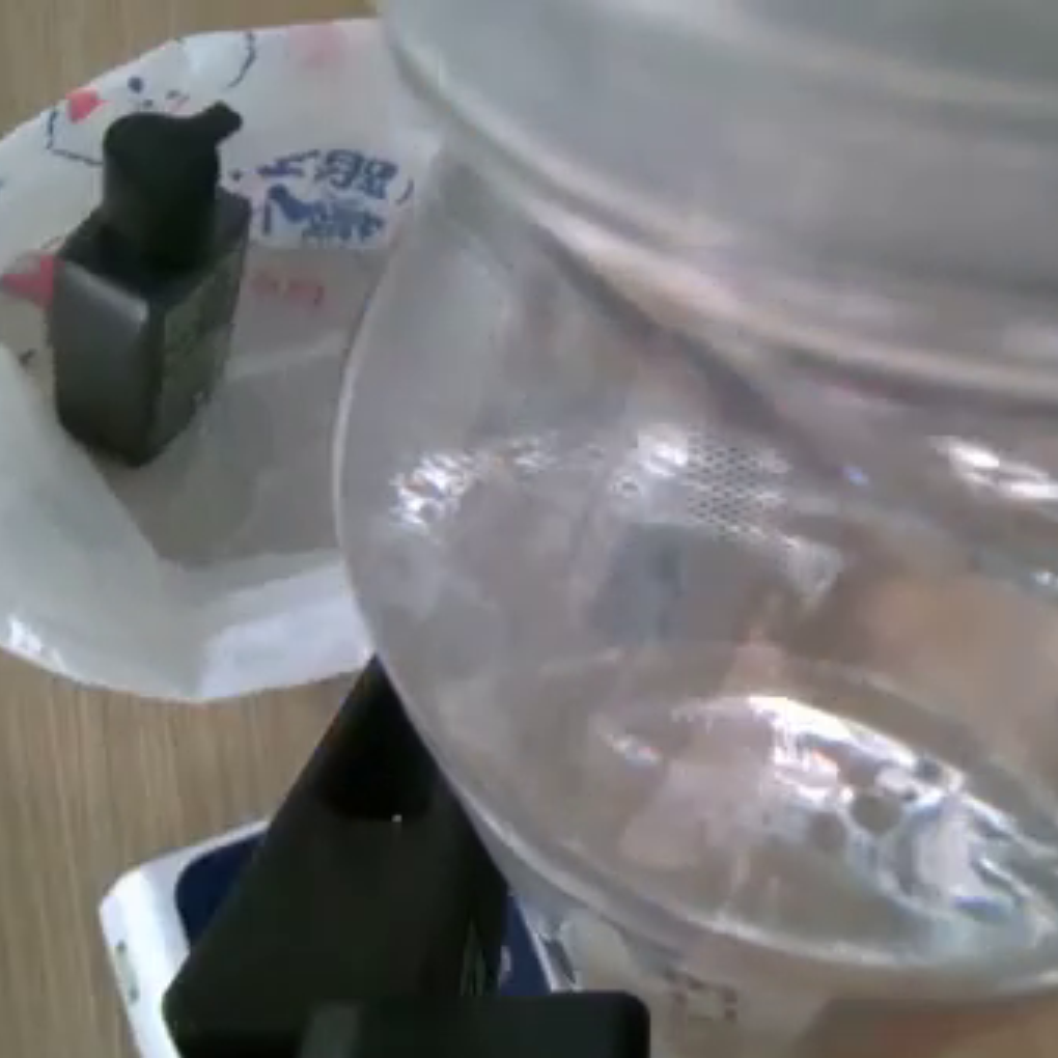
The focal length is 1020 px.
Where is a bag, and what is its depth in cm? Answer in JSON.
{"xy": [150, 577], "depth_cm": 36.6}
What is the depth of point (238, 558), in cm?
39.9
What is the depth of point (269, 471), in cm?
41.9
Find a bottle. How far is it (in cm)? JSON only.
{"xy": [150, 259], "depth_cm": 33.4}
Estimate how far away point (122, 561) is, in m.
0.359
